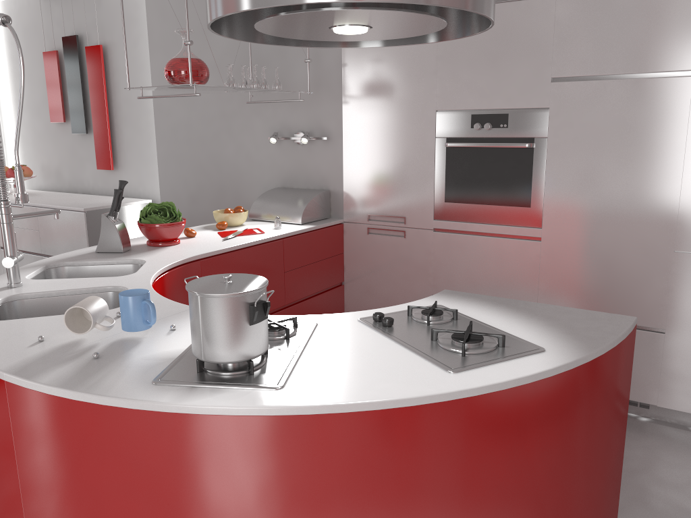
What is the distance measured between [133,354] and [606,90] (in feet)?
7.81

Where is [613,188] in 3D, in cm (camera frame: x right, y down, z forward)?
(127, -33, 283)

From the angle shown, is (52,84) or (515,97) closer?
(515,97)

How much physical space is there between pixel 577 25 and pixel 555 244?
3.41 feet

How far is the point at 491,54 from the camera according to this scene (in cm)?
302

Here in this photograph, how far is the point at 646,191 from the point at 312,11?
84.8 inches

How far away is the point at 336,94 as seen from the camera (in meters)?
3.55

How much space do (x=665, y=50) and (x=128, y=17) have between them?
3.83 meters

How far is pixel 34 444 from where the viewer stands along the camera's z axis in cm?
139

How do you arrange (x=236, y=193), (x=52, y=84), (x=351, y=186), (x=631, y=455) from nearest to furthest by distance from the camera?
(x=631, y=455)
(x=351, y=186)
(x=236, y=193)
(x=52, y=84)

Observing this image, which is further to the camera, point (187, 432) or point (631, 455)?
point (631, 455)

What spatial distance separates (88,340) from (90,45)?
415 cm

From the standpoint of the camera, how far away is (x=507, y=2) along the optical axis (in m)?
2.93

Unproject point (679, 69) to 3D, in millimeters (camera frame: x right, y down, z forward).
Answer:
(1453, -826, 2601)

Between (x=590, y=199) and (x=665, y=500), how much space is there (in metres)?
1.35

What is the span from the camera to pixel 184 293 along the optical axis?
2.63m

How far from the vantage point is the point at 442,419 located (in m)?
1.28

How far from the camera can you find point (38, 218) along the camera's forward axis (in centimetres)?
464

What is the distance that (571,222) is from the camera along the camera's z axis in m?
2.97

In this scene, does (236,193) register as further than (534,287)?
Yes

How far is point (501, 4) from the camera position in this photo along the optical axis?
116 inches

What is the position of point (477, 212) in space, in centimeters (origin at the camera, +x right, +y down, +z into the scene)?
(71, -25, 322)

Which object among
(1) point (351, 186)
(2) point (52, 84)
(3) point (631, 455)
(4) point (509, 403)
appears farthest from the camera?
(2) point (52, 84)
